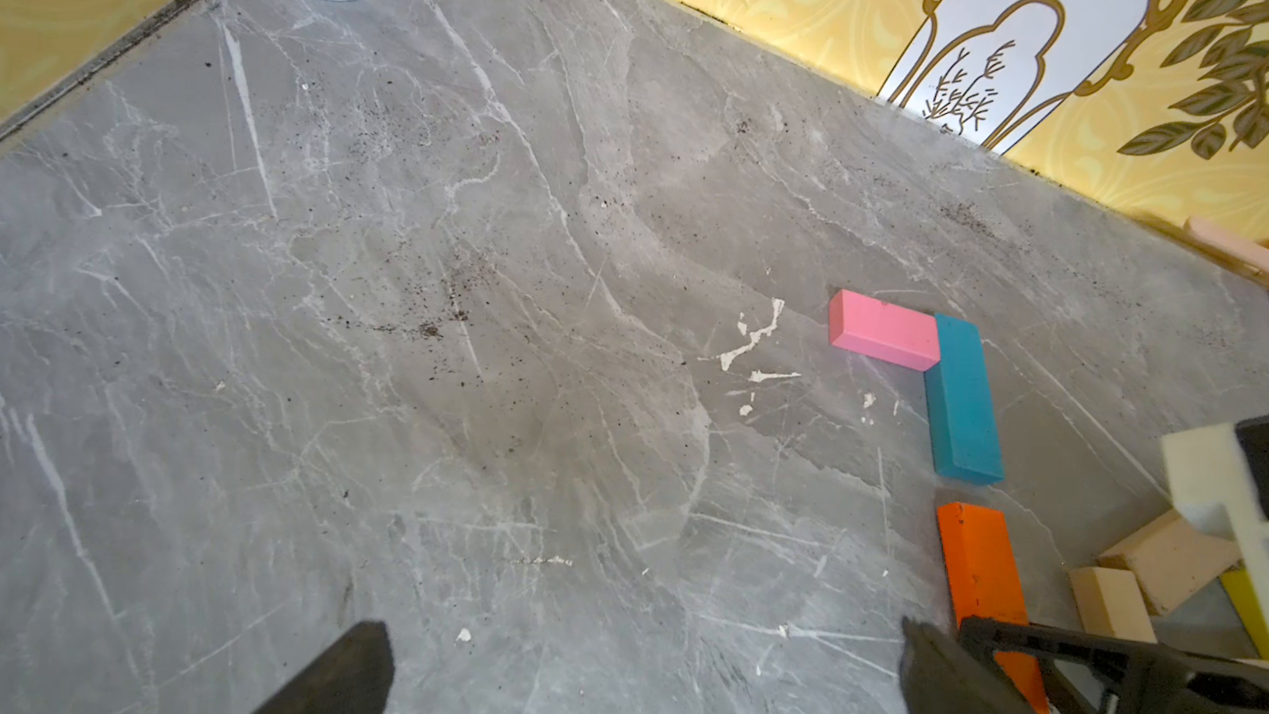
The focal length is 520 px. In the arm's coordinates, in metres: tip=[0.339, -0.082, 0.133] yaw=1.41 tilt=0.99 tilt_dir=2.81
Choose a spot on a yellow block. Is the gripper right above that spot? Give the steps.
Yellow block: pixel (1249, 609)
Spot straight below the gripper: (557, 659)
Offset right in the picture ≈ 0.366 m
Offset up in the picture ≈ 0.020 m
Picture right, in the arm's axes = (cos(yaw), sin(yaw)) = (cos(1.41), sin(1.41)) = (0.160, 0.987)
Picture up, in the arm's axes = (-sin(yaw), cos(yaw)) = (-0.987, 0.160)
Move = offset right × picture right + offset up × picture up = 0.366 × (0.160, 0.987) + 0.020 × (-0.987, 0.160) = (0.039, 0.364) m
New position = tip + move = (0.339, -0.082) + (0.039, 0.364) = (0.378, 0.282) m
Length of the move = √(0.039² + 0.364²) = 0.366 m
Lined up (within 0.02 m)? 0.366 ≥ 0.02, so no
